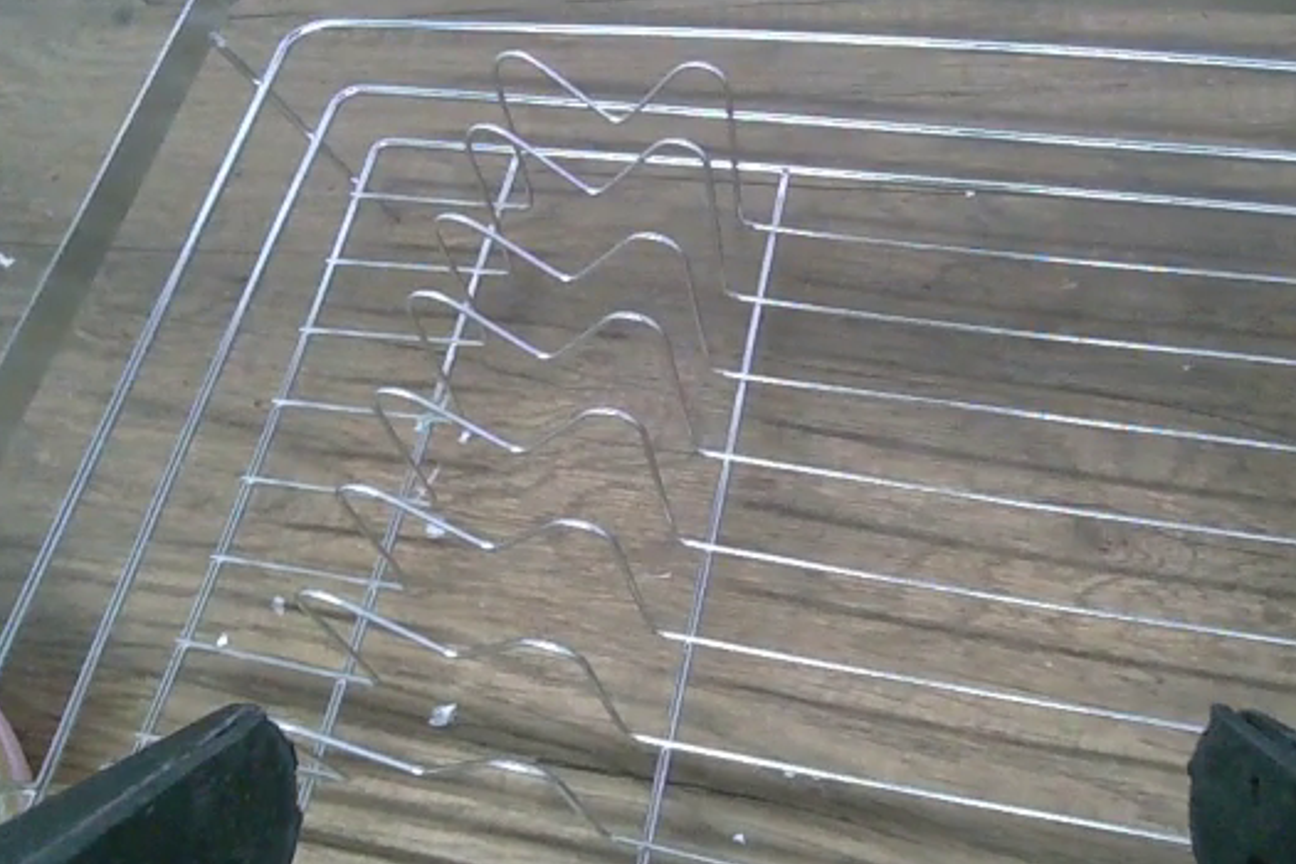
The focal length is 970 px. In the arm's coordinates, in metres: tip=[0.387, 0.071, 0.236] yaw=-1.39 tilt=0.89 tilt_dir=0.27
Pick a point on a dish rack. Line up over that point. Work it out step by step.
Dish rack: at (741, 425)
Where the gripper would land: (825, 841)
Error right in the picture ≈ -0.024 m
Error up in the picture ≈ 0.139 m
Picture right, in the arm's axes = (cos(yaw), sin(yaw)) = (cos(-1.39), sin(-1.39)) = (0.180, -0.984)
Picture up, in the arm's axes = (-sin(yaw), cos(yaw)) = (0.984, 0.180)
Move = error right × picture right + error up × picture up = -0.024 × (0.180, -0.984) + 0.139 × (0.984, 0.180) = (0.132, 0.049) m
Target = tip + move = (0.387, 0.071) + (0.132, 0.049) = (0.519, 0.120) m
Length of the move = √(0.132² + 0.049²) = 0.141 m
Lined up to begin with (within 0.02 m)? 0.141 ≥ 0.02, so no
